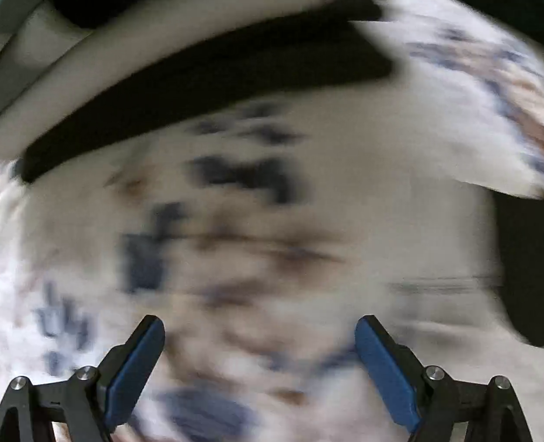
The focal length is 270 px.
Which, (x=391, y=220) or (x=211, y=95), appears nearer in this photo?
(x=391, y=220)

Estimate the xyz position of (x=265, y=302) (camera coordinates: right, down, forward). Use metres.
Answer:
(-0.003, 0.039, 0.123)

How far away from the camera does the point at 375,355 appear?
88 mm

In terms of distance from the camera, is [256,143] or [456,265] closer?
[456,265]

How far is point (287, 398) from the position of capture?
108 mm

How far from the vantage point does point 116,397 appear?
57mm

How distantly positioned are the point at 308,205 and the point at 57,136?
22.3 centimetres

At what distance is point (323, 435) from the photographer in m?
0.10

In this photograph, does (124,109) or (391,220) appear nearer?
(391,220)

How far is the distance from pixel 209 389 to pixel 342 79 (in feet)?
0.66

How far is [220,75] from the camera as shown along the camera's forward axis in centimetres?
16.4

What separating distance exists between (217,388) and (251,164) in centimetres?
12.1

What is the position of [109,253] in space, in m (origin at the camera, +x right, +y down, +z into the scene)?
(-0.100, 0.018, 0.141)

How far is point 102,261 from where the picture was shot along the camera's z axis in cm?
14.1

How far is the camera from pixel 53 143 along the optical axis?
0.18 m

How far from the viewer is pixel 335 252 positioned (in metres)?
0.13

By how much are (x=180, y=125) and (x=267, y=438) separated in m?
0.19
